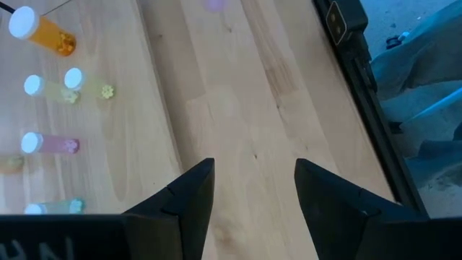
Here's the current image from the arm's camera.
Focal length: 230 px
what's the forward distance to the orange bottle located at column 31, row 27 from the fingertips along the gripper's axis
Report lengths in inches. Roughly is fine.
10 in.

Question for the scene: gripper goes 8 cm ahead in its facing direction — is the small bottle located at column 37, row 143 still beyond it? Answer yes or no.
Yes.

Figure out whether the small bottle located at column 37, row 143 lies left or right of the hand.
Left.

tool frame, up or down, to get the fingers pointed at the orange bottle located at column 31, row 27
Up.

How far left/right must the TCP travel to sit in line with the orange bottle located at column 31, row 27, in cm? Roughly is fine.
Left: 28 cm.

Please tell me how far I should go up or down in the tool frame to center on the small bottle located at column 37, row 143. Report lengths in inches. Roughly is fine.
Down: 2 in.

